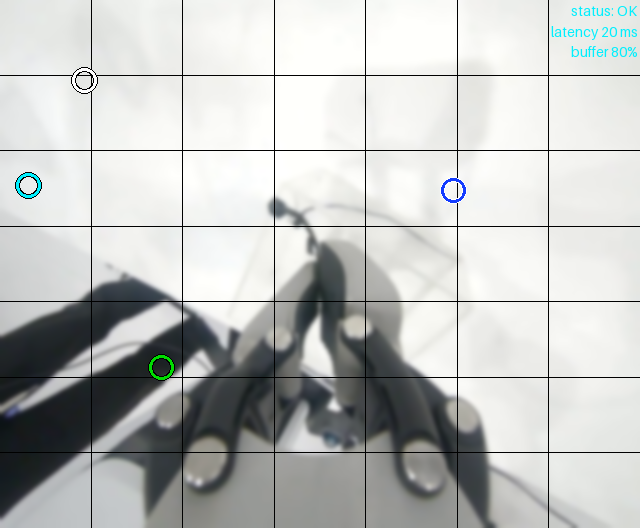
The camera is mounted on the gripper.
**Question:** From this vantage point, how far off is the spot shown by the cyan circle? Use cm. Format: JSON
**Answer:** {"estimate_cm": 25.7}

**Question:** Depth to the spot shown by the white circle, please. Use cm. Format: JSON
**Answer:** {"estimate_cm": 18.5}

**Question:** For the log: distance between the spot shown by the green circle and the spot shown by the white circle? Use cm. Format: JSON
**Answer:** {"estimate_cm": 84.6}

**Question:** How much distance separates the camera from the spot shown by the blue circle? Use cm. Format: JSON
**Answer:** {"estimate_cm": 13.4}

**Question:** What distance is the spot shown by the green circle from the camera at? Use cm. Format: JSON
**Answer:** {"estimate_cm": 84.6}

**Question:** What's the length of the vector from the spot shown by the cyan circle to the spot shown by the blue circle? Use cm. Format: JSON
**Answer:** {"estimate_cm": 35.3}

